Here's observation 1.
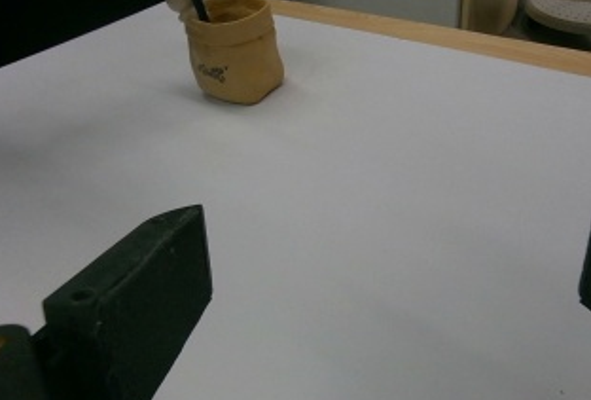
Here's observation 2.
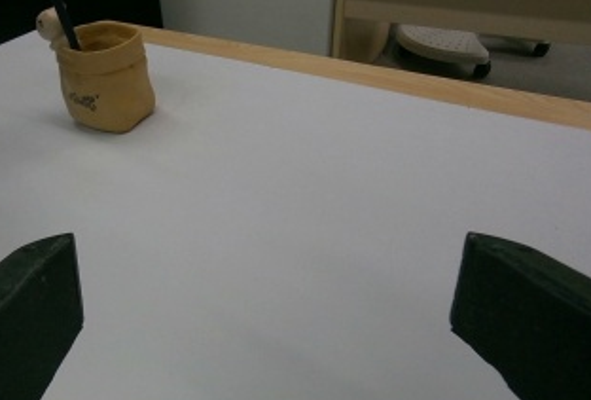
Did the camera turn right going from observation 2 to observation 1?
No.

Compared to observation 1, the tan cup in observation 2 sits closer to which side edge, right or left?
Left.

